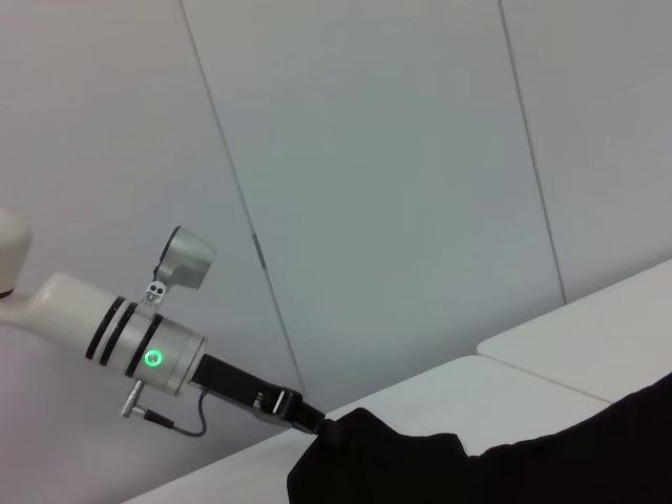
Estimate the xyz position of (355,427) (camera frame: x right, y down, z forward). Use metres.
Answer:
(0.011, 0.146, 0.537)

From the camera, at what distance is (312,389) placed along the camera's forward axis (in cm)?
81.2

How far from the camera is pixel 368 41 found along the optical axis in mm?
782

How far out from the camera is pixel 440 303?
0.856m

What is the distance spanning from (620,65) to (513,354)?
44.3cm

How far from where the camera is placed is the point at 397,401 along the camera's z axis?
2.427 feet

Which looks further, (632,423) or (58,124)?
(58,124)

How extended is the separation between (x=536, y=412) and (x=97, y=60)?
58.2 centimetres

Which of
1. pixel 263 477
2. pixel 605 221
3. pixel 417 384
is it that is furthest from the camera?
pixel 605 221

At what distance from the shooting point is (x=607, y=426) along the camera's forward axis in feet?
1.806

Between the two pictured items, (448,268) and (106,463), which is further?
(448,268)

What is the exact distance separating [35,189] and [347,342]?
40.3 cm

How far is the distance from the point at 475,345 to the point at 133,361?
523 mm

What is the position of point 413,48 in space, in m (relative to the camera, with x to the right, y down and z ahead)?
(0.089, -0.258, 0.802)

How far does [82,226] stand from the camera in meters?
0.704

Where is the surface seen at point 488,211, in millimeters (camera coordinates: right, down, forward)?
(198, -58, 864)

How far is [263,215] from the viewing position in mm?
767

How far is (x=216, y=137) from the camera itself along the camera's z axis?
73.8 centimetres

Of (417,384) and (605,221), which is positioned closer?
(417,384)

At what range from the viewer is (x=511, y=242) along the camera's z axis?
88.2 cm

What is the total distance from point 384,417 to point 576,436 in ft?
0.728

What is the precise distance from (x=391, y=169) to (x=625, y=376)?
361mm

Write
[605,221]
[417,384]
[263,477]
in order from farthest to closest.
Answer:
[605,221]
[417,384]
[263,477]
